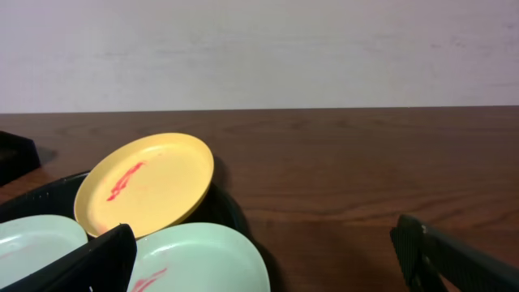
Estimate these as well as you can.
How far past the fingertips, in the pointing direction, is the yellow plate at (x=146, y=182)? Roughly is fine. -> Roughly 23 centimetres.
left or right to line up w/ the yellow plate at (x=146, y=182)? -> Left.
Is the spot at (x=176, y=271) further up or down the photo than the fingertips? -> Down.
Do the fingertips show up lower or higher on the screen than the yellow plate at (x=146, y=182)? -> Lower.
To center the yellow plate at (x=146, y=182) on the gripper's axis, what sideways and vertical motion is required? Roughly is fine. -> 15 centimetres left, then 13 centimetres down.
